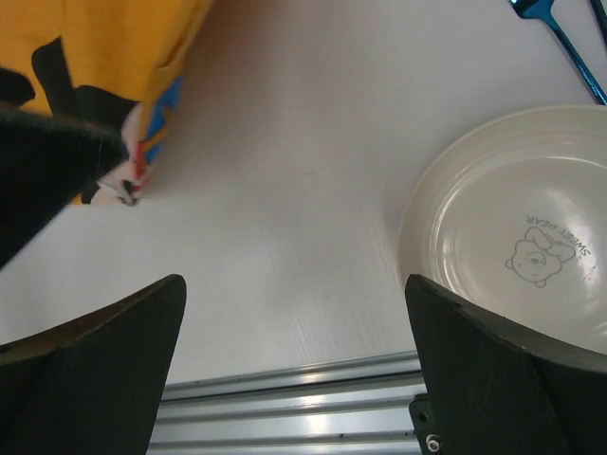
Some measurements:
Compute the depth of the cream plate at (512,237) in camera coordinates. In centimetres, please. Format: JSON
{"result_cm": 27}
Is the surface at (32,357) more remote from the camera than the surface at (460,349)? Format: JSON
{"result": false}
Measure the surface at (377,343) to the surface at (32,357), straight line. In centimetres, please. Format: JSON
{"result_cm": 29}
Give the depth of the surface at (554,205) relative to the camera. In centimetres, please. Format: JSON
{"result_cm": 26}
Looking from the camera, how much further away is the surface at (377,343) than the surface at (537,136), in centimetres? Format: JSON
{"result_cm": 6}
